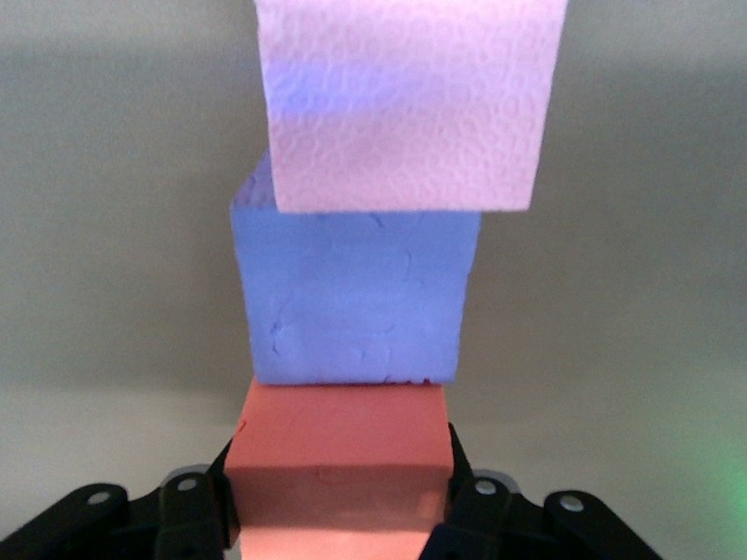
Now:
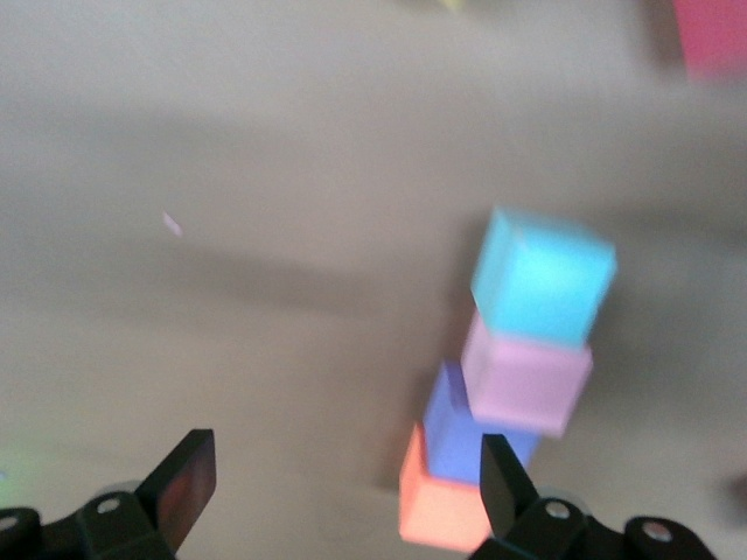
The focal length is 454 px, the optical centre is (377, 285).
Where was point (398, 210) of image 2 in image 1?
out of view
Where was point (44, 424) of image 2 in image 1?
out of view
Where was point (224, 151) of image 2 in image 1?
out of view
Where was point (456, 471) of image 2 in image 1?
[302, 356]
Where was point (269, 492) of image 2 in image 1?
[63, 446]
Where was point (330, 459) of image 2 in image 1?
[132, 375]
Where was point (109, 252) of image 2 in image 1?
out of view
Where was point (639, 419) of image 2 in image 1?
[699, 195]
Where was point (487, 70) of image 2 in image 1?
out of view
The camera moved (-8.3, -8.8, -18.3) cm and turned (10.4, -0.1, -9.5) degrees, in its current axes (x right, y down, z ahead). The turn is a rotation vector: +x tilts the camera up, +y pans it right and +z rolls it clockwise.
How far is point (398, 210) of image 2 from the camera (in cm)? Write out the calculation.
Same point in image 1: out of view, so can't triangulate
Depth by eye ≈ 30.4 cm
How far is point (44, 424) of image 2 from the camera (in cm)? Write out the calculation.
Same point in image 1: out of view, so can't triangulate
Depth by eye ≈ 38.8 cm
